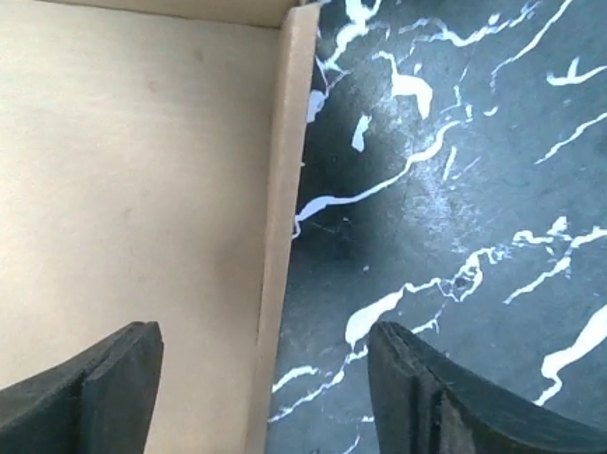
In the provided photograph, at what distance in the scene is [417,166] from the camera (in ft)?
0.60

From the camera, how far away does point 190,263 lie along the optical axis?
0.19m

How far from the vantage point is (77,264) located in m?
0.19

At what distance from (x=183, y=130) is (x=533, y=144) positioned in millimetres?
113

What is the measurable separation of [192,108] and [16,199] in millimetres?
70

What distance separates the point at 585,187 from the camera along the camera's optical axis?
0.600 feet

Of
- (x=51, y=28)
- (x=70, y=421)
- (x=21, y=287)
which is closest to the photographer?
(x=70, y=421)

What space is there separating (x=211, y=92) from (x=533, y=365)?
0.15 metres

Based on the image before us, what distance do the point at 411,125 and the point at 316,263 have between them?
5.5 centimetres

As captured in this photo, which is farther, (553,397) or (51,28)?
(553,397)

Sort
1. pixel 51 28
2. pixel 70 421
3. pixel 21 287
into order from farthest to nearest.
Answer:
pixel 21 287, pixel 51 28, pixel 70 421

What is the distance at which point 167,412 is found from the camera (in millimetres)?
206

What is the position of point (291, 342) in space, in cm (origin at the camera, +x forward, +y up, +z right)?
(19.9, -4.3, -0.4)

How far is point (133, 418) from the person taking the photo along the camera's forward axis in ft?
0.40

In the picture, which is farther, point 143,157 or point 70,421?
point 143,157

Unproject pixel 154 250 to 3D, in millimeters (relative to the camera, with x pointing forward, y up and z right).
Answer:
(191, -8, -52)

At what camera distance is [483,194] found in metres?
0.18

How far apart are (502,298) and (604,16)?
0.09m

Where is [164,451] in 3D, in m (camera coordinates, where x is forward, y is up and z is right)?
(0.210, -0.089, -0.055)

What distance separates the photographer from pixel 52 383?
0.10m

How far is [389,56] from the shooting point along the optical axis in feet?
0.57

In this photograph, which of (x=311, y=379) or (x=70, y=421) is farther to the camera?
(x=311, y=379)

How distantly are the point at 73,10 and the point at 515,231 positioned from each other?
0.521 feet
